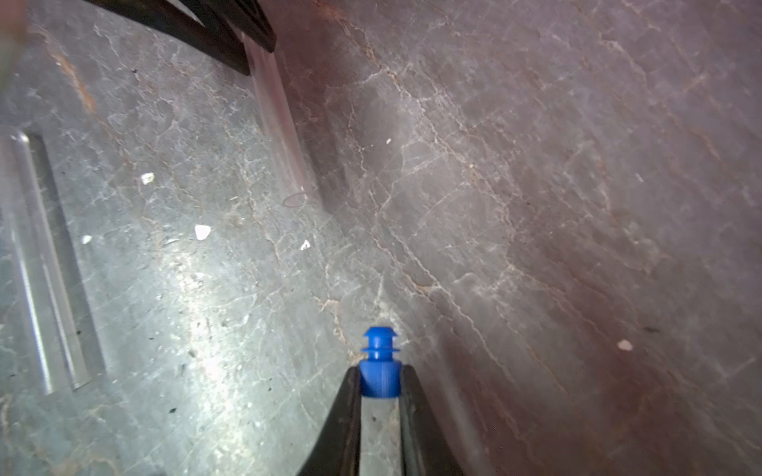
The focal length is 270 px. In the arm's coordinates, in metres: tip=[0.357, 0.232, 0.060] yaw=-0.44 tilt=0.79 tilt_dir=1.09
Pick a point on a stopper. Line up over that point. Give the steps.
Stopper: pixel (379, 357)
Where the gripper would land: (378, 386)
Offset right in the picture ≈ -0.001 m
Offset up in the picture ≈ 0.009 m
Picture right, in the arm's axes = (cos(yaw), sin(yaw)) = (cos(-0.44), sin(-0.44)) = (0.905, -0.426)
Picture up, in the arm's axes = (-sin(yaw), cos(yaw)) = (0.426, 0.905)
Move = offset right × picture right + offset up × picture up = -0.001 × (0.905, -0.426) + 0.009 × (0.426, 0.905) = (0.003, 0.009) m
Target = tip + move = (0.357, 0.232) + (0.003, 0.009) = (0.360, 0.241) m
Distance to move = √(0.003² + 0.009²) = 0.009 m
Lined up to begin with (within 0.02 m)? 0.009 < 0.02, so yes
